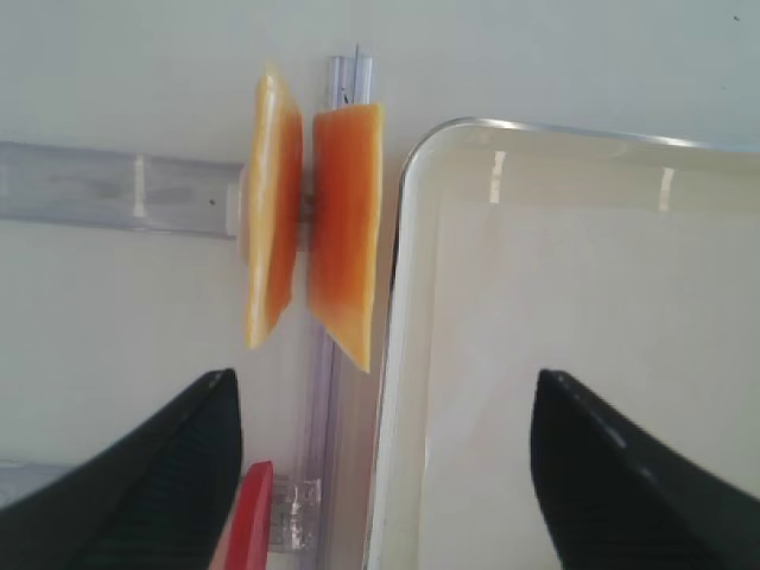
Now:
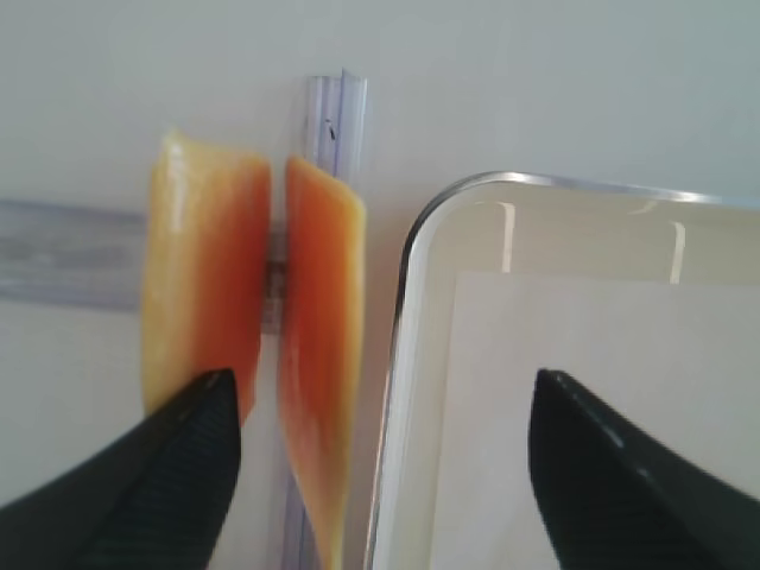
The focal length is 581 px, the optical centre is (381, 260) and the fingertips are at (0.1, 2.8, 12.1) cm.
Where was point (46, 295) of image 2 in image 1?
[128, 226]
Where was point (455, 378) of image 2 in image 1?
[444, 286]
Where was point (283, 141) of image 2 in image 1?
[310, 104]
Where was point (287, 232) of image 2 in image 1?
[315, 170]
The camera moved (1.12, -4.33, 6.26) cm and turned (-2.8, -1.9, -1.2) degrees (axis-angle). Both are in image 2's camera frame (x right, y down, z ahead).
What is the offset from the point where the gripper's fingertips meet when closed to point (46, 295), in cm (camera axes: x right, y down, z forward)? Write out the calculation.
In image 1: (128, 226)
Lens distortion: small
Without the rotation = (128, 226) rotated by (2.8, 1.9, 1.2) degrees = (151, 193)
Disparity in x = 151 - 46 = 105 px
Pixels from centre = 151 - 381 = -230 px
Depth = (focal length × move right - pixels from centre × move ahead) / disparity = (581 × 1.12 - (-230) × 6.26) / 105 = (650.72 - (-1439.8)) / 105 = 2090.52 / 105 = 19.9 cm
Right of the camera ≈ -11.3 cm
Down from the camera ≈ 1.2 cm
Offset = (right, down, depth) - fingertips = (-11.3, 1.2, 19.9) - (0.1, 2.8, 12.1) = (-11.4, -1.6, 7.8) cm
Between the fingers? no
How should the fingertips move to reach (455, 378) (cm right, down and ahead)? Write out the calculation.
In image 1: (444, 286)
Lens distortion: small
Without the rotation = (444, 286) rotated by (2.8, 1.9, 1.2) degrees = (463, 259)
Disparity in y = 259 - 378 = -119 px
Pixels from centre = 259 - 260 = -1 px
Depth = (focal length × move down - pixels from centre × move ahead) / disparity = (581 × (-4.33) - (-1) × 6.26) / (-119) = (-2515.73 - (-6.26)) / (-119) = -2509.47 / (-119) = 21.1 cm
Right of the camera = (x - centre x) × depth / focal length = (455 - 381) × 21.1 / 581 = 2.7 cm
Down from the camera = (y - centre y) × depth / focal length = (378 - 260) × 21.1 / 581 = 4.3 cm
Offset = (right, down, depth) - fingertips = (2.7, 4.3, 21.1) - (0.1, 2.8, 12.1) = (2.6, 1.5, 9.0) cm
Between the fingers? no
